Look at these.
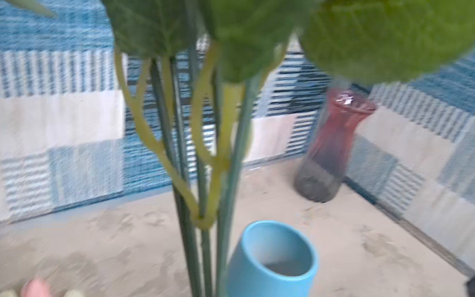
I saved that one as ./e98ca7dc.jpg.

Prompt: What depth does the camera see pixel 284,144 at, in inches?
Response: 36.6 inches

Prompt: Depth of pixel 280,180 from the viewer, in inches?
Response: 32.4 inches

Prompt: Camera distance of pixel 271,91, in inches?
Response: 31.7 inches

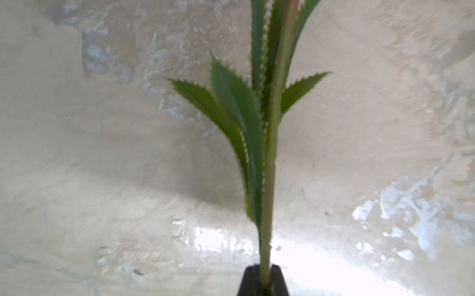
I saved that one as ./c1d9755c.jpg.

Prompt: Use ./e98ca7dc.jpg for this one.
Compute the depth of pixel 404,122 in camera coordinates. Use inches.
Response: 32.4 inches

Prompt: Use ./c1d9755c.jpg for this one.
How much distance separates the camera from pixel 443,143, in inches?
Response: 4.1 inches

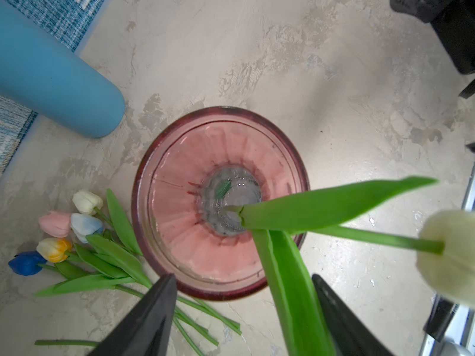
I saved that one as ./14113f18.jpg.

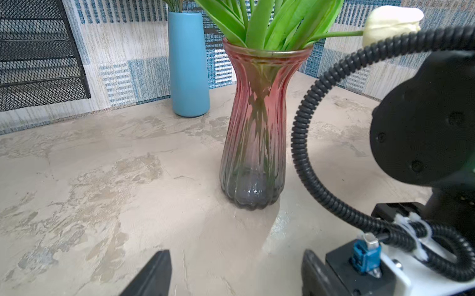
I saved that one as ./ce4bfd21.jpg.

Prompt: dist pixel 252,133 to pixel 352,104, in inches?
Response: 21.2 inches

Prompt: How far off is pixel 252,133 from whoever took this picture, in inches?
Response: 10.2 inches

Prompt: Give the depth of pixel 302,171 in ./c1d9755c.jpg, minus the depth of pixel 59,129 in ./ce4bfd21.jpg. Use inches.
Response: -13.8 inches

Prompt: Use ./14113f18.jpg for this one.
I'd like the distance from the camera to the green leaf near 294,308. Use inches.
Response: 3.1 inches

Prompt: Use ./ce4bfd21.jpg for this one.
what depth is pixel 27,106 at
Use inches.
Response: 18.1 inches

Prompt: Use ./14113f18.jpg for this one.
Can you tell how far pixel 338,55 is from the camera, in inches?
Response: 13.4 inches

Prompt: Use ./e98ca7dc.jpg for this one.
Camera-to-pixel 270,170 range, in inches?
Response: 33.6 inches

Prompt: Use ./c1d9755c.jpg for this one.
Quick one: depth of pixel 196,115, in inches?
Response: 4.4 inches

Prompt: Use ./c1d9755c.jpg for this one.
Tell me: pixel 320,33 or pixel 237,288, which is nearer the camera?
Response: pixel 320,33

